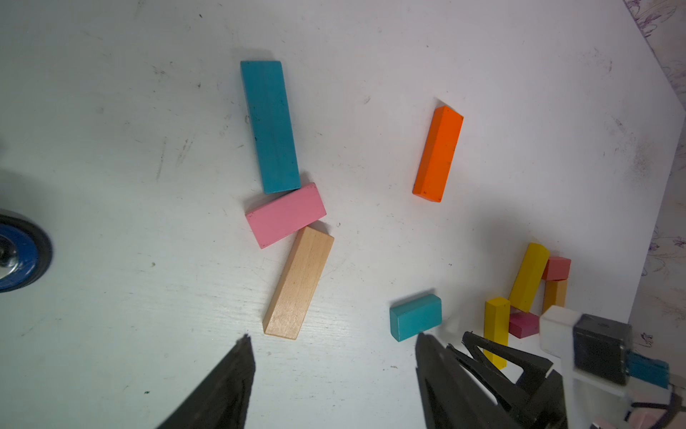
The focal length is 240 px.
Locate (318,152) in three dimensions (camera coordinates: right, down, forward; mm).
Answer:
(-18, -48, 210)

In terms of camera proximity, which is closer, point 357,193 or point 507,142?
point 357,193

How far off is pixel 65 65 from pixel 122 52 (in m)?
0.03

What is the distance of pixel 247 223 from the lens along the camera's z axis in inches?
7.63

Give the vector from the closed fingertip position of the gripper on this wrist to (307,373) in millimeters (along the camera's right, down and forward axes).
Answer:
(-30, 94, 133)

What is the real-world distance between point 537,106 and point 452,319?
0.934 feet

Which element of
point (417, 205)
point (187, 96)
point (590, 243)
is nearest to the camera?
point (187, 96)

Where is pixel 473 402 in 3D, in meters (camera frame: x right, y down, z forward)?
(0.035, 0.047, 0.062)

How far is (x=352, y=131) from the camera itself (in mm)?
219

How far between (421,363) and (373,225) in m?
0.15

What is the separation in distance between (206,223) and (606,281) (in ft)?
2.18

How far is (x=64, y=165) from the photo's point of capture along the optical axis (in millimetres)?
149

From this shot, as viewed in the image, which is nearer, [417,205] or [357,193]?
[357,193]

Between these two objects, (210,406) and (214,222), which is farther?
(214,222)

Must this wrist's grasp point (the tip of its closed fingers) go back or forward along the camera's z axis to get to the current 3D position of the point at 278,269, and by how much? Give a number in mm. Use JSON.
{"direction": "forward", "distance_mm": 113}

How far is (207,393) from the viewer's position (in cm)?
6.6

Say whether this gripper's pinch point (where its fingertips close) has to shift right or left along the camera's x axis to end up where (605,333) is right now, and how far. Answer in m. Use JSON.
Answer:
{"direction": "right", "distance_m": 0.177}

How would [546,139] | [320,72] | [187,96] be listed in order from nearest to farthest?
[187,96]
[320,72]
[546,139]

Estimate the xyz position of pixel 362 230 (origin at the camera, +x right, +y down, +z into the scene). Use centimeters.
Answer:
(2.2, 1.7, 23.4)

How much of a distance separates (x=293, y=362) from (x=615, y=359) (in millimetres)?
234

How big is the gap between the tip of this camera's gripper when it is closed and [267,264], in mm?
125

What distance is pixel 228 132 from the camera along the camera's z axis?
0.18 m

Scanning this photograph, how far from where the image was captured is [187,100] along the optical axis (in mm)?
170

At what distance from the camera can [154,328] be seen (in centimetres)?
17.6

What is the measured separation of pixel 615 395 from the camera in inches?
6.50

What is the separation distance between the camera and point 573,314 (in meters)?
0.18

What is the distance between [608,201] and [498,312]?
31.8 centimetres
